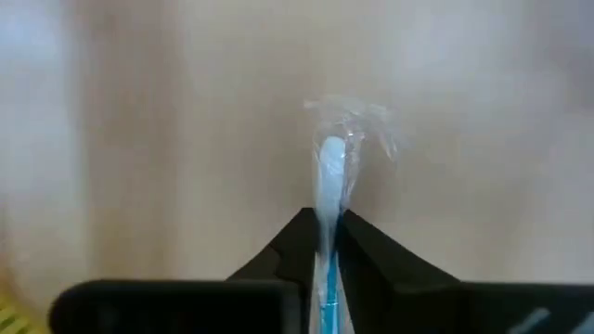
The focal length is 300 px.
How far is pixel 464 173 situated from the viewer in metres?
0.109

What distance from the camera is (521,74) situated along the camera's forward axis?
0.325ft

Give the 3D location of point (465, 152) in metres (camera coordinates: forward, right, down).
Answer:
(0.107, 0.059, -0.006)

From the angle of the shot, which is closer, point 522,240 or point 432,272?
point 432,272

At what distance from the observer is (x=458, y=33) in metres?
0.097

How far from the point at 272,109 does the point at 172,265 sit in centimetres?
8.0

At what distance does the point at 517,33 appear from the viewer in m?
0.096

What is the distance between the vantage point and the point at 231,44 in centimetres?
10.4

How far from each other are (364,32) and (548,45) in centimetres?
5.9

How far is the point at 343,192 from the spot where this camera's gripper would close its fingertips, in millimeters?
12

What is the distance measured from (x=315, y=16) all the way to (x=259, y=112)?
0.037 metres

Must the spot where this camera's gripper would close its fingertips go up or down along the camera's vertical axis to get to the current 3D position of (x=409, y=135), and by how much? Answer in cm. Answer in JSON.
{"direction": "up", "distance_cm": 3.0}

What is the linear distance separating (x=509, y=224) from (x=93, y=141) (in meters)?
0.163

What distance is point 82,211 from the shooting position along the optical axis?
0.415 feet

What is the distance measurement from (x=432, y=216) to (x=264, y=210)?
6.4cm

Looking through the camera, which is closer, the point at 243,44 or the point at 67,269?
the point at 243,44

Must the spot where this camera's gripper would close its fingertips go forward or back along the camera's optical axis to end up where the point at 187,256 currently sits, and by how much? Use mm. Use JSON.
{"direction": "forward", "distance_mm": 19}

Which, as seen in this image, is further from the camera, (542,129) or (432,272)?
(542,129)

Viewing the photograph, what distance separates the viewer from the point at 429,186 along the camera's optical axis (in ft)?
0.367

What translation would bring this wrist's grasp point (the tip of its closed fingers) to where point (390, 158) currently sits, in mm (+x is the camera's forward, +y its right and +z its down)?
(1, 23, -22)

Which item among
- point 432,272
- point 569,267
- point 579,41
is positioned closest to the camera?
point 432,272

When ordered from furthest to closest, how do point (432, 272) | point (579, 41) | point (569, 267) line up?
point (569, 267), point (579, 41), point (432, 272)

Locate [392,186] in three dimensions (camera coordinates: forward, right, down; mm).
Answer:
(113, 35, 6)

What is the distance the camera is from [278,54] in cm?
10.4

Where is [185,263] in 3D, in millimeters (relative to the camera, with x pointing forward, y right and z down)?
(129, -48, 40)

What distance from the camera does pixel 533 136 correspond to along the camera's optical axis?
104 millimetres

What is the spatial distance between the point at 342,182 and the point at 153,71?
79 mm
